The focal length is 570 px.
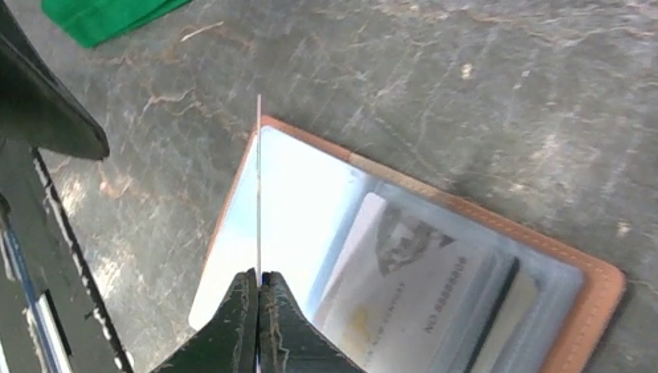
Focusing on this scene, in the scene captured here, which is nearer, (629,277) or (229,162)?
(629,277)

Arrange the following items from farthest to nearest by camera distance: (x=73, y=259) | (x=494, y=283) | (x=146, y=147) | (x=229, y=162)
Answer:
(x=73, y=259) > (x=146, y=147) > (x=229, y=162) > (x=494, y=283)

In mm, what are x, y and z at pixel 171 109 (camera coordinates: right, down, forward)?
(-87, -43, 310)

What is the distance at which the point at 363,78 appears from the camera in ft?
0.766

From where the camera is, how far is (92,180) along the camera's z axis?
35.2 centimetres

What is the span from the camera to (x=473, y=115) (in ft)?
0.666

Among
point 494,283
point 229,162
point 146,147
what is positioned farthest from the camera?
point 146,147

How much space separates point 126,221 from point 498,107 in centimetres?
21.8

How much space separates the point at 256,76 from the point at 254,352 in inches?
7.81

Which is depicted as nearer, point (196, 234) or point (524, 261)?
point (524, 261)

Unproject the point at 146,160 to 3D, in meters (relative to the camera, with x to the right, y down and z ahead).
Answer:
(-0.104, -0.015, 0.318)

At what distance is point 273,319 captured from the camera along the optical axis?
106 millimetres

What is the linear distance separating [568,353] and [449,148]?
0.252 feet

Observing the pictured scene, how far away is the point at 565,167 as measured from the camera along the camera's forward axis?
0.182 m

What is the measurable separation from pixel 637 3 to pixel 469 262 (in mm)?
90

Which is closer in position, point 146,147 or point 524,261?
point 524,261

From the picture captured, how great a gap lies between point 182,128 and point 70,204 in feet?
0.397

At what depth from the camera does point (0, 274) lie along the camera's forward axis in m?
0.410

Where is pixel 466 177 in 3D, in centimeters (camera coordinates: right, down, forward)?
(4.6, -0.3, 20.1)

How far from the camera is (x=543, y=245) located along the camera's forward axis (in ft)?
0.591

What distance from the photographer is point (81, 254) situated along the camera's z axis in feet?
1.156

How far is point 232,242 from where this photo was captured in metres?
0.246
